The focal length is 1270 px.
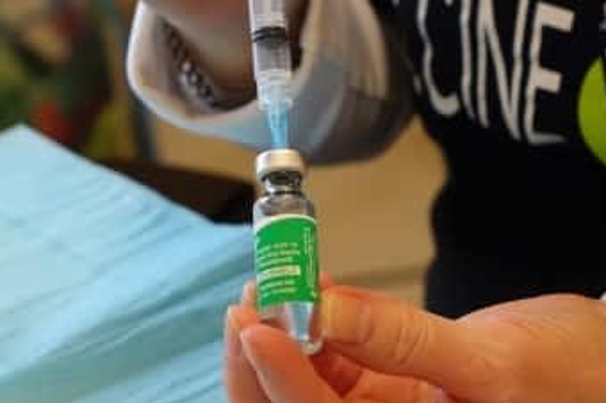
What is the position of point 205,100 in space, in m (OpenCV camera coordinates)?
(-0.06, -0.06, 0.76)

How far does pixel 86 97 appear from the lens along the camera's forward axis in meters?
1.70

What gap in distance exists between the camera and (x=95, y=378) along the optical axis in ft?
1.98

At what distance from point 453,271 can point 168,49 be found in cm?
23

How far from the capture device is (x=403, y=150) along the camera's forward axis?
1.80 metres

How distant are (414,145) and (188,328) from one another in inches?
46.2

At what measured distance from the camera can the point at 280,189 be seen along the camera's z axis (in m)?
0.45

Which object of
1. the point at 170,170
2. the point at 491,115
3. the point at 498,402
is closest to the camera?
the point at 498,402

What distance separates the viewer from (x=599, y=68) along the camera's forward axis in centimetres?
65

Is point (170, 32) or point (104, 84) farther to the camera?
point (104, 84)

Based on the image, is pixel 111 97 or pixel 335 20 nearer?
pixel 335 20

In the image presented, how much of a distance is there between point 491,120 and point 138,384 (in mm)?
254

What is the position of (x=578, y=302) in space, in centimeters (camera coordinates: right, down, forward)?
(11, 4, 53)

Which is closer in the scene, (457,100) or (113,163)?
(457,100)

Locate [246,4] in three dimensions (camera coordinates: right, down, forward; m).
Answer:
(-0.03, -0.11, 0.68)

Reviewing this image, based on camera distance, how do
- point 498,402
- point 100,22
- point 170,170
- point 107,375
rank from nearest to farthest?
1. point 498,402
2. point 107,375
3. point 170,170
4. point 100,22

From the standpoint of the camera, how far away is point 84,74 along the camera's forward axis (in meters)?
1.69

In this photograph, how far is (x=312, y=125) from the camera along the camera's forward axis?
81 cm

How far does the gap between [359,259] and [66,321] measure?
1019mm

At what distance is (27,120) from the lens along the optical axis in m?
1.62

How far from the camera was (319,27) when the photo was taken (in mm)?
745

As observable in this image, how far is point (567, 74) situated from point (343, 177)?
110 cm

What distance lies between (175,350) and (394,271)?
1.00 metres
